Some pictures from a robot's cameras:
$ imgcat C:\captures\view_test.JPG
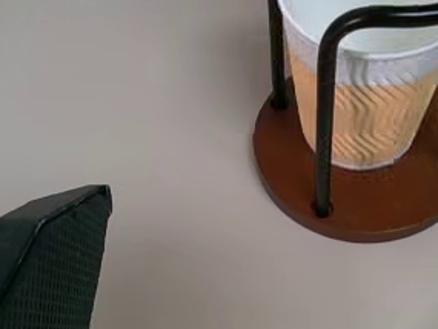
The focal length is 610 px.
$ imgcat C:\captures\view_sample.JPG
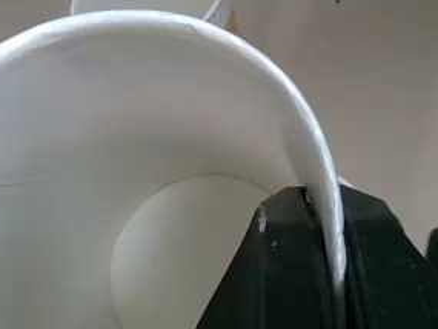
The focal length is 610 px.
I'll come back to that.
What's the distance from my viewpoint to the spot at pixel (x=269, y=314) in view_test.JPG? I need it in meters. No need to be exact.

0.25 m.

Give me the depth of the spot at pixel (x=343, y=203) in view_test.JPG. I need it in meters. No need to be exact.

0.27 m.

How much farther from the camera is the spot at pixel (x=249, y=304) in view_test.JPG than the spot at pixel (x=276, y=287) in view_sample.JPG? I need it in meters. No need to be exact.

0.19 m.

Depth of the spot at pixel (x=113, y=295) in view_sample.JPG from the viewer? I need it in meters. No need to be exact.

0.15 m.

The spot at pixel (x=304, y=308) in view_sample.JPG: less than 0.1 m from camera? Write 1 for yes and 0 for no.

1

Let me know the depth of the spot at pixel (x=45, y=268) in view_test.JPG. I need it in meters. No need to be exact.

0.08 m.

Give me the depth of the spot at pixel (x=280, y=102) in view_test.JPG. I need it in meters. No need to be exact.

0.30 m.

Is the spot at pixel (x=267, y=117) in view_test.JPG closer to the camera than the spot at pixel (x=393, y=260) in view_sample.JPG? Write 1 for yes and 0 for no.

0

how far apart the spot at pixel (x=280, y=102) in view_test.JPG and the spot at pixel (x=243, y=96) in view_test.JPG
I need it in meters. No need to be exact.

0.03 m.

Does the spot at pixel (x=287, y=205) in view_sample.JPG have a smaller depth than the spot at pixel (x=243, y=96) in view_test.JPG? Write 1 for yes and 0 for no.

1

